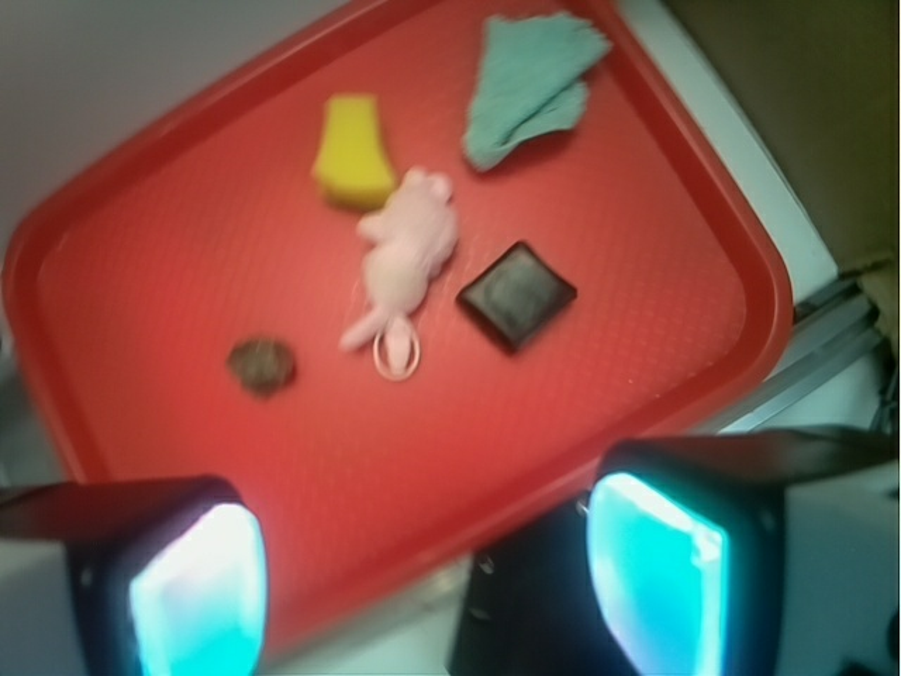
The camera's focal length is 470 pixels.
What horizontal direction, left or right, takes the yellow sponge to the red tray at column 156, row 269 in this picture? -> left
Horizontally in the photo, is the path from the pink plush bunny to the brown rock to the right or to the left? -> left
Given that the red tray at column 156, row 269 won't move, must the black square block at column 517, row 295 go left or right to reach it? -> left
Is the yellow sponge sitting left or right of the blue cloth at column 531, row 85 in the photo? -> left
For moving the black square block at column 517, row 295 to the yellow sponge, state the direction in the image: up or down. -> up
